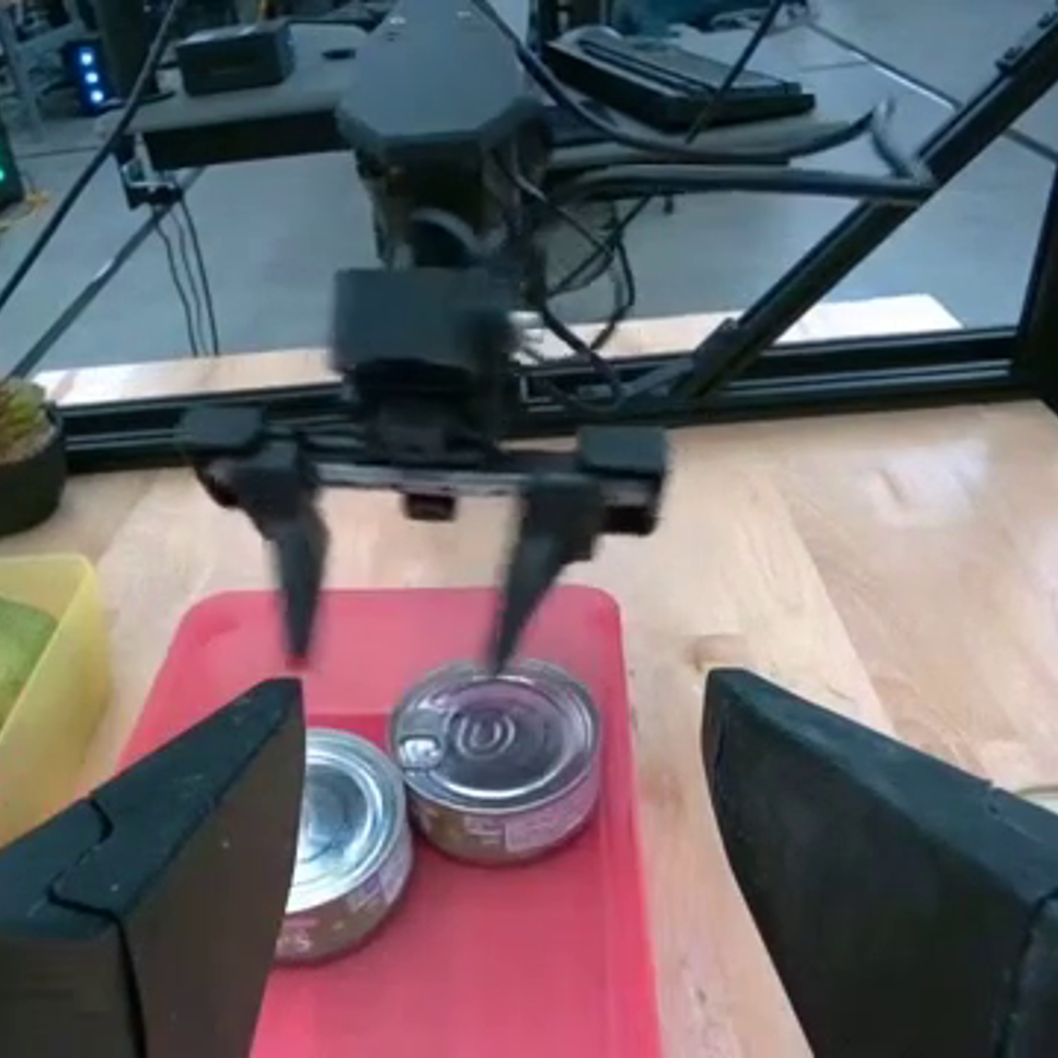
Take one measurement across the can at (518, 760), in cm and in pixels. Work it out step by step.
True size ≈ 7.6 cm
Edges: (403, 770), (600, 754)
Size in the image = √((600 − 403)² + (770 − 754)²) = 198 px
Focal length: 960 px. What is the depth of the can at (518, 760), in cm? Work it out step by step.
Distance = focal length × true size ÷ size in the image = 960 × 7.6 ÷ 198 = 36.8 cm
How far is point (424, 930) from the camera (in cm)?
35.0
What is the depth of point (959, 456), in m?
0.557
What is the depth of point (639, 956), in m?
0.332
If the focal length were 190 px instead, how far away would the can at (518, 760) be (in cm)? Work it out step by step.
Distance = focal length × true size ÷ size in the image = 190 × 7.6 ÷ 198 = 7.3 cm
